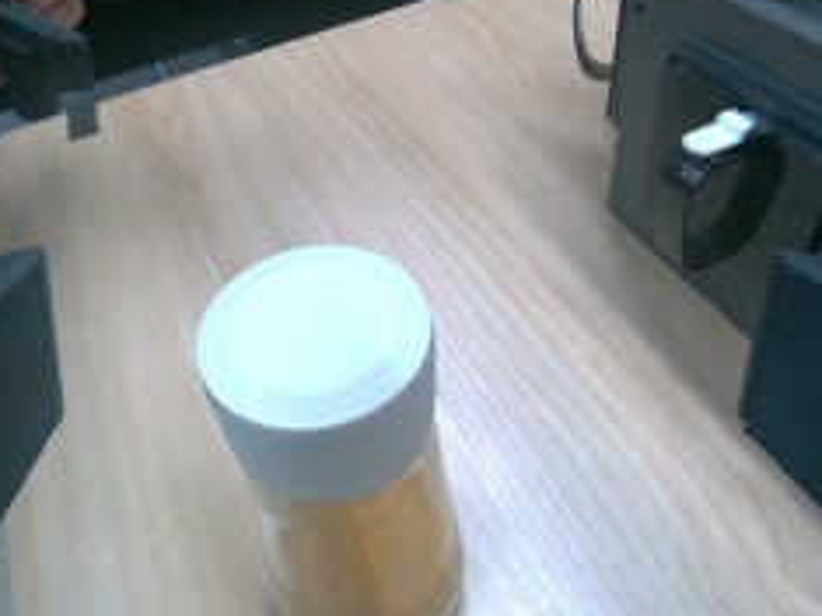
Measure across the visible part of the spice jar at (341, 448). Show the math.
Physical size ≈ 5.5 cm
Edges: (241, 461), (436, 437)
Apparent size = √((436 − 241)² + (461 − 437)²) = 196 px
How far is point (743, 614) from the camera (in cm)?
26.7
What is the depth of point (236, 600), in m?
0.30
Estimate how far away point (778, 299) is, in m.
0.09
